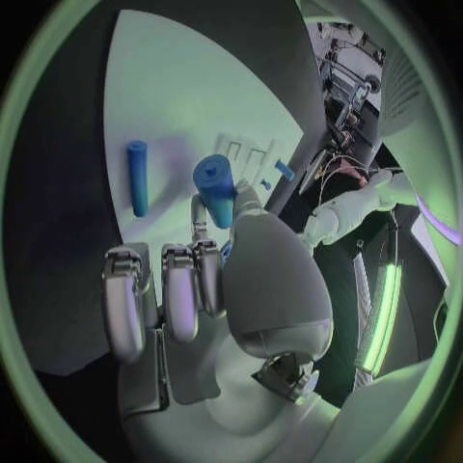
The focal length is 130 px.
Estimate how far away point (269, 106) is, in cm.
14.1
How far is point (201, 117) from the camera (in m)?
0.097
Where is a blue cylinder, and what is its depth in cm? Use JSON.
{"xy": [137, 149], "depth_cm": 6.5}
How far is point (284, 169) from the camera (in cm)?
24.3
